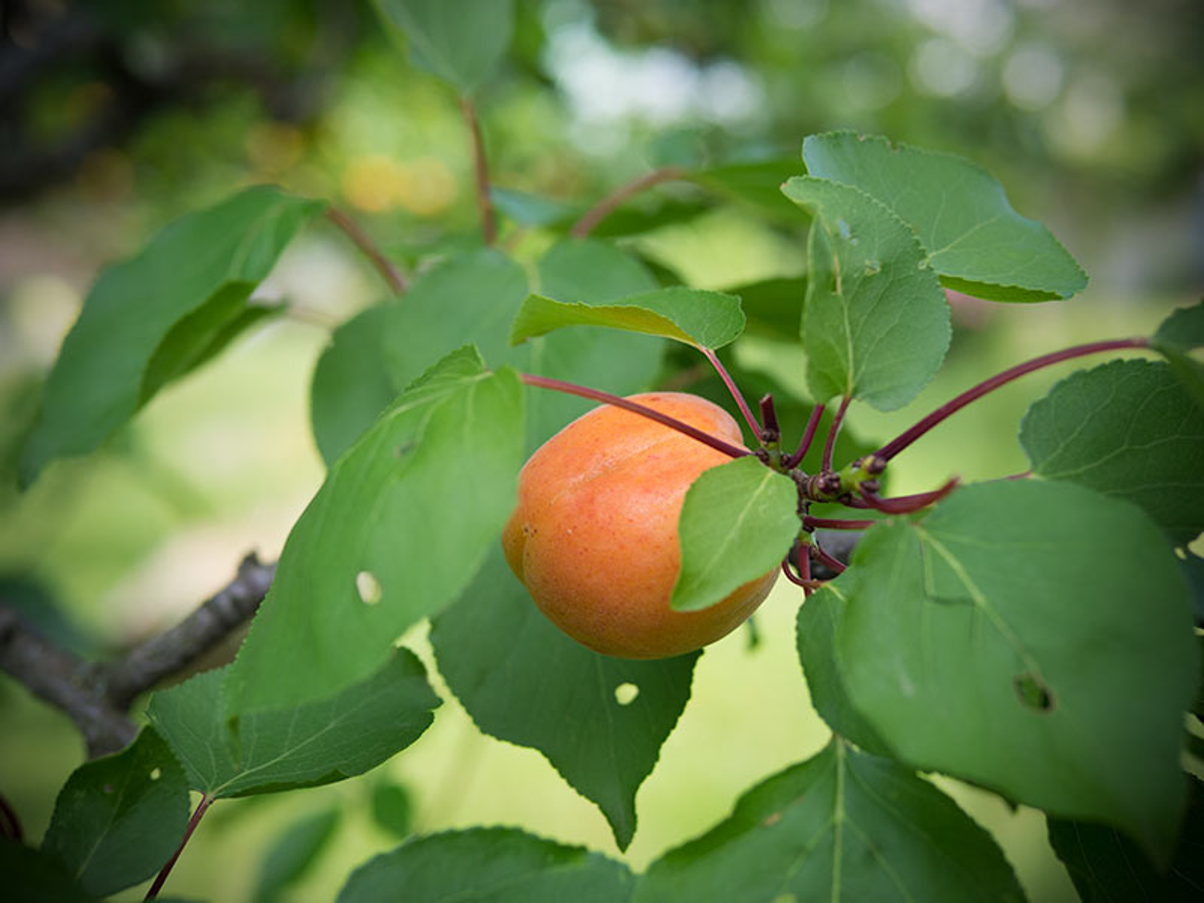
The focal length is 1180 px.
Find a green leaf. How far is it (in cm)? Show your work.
Location: (1028, 652)
Edges: (866, 535), (1182, 775)
Size in the image = sqrt((1182 - 866)**2 + (775 - 535)**2) = 397 px
Actual size ~ 5.7 cm
Depth = focal length * actual size / size in the image = 1180 * 5.7 / 397 = 16.9 cm
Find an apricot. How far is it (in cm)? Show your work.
Location: (622, 530)
Edges: (622, 656), (631, 398)
Size in the image = sqrt((631 - 622)**2 + (656 - 398)**2) = 258 px
Actual size ~ 4.6 cm
Depth = focal length * actual size / size in the image = 1180 * 4.6 / 258 = 21.0 cm
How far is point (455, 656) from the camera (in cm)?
24.5
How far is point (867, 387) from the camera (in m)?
0.203
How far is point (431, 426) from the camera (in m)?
0.189
